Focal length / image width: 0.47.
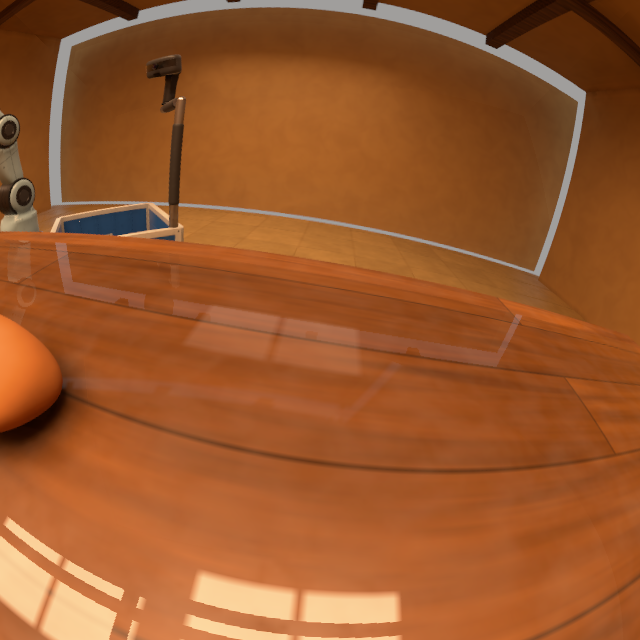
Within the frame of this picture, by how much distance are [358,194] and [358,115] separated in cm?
123.5

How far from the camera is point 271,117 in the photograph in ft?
12.290

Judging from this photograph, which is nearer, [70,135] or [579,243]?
[579,243]

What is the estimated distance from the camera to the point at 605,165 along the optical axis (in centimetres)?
240.9

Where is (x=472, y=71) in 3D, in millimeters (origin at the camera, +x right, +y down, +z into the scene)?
(2325, -3788, 3075)

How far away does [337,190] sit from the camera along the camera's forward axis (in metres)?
4.282

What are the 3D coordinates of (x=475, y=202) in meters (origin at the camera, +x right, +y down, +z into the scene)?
(2.502, -1.891, 4.164)

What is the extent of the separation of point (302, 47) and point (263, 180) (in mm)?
2236

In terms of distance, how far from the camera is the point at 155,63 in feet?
2.061

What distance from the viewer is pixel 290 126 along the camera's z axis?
381.3 cm

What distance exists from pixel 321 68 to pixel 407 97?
132.6 centimetres

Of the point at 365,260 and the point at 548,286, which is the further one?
the point at 548,286

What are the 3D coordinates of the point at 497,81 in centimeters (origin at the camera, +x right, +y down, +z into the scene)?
(277.1, -372.3, 308.2)

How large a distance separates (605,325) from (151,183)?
23.309 ft

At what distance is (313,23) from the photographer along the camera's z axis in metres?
2.913

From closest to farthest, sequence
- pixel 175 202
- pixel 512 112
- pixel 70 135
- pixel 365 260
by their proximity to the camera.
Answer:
1. pixel 175 202
2. pixel 365 260
3. pixel 512 112
4. pixel 70 135

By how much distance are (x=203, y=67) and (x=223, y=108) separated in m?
0.859

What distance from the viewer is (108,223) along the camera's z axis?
3.650ft

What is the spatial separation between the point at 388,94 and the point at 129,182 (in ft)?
14.907

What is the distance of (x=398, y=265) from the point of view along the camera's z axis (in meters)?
3.098

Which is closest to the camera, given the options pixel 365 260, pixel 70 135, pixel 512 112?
pixel 365 260

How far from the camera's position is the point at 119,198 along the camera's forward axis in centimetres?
440.1

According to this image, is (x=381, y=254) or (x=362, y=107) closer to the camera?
(x=381, y=254)
